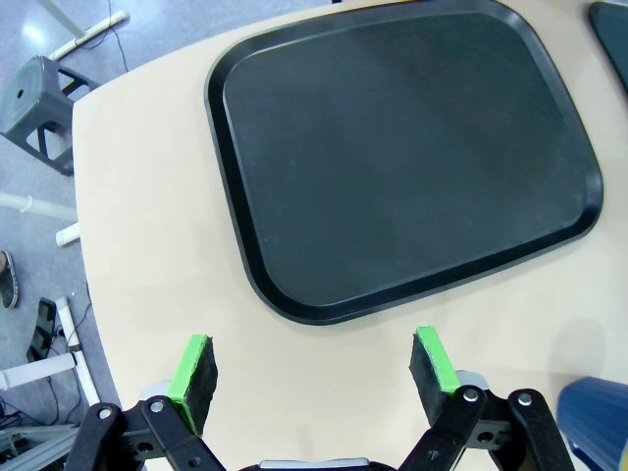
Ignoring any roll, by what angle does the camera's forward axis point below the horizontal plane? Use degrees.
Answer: 83
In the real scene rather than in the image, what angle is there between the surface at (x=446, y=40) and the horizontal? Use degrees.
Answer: 1
